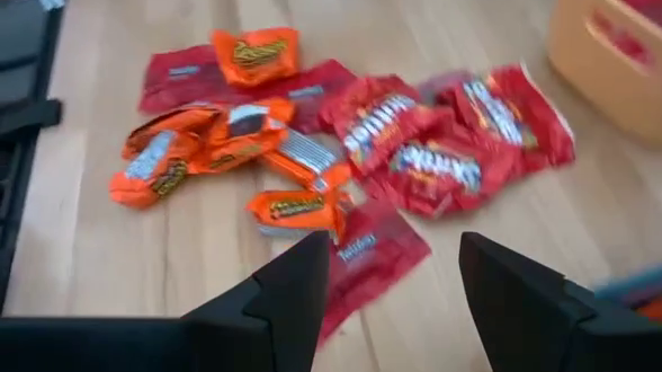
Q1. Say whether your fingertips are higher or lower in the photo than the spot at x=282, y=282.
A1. higher

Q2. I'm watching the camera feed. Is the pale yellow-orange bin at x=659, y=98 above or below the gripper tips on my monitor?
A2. above

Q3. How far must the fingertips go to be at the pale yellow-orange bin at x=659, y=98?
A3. 0.185 meters

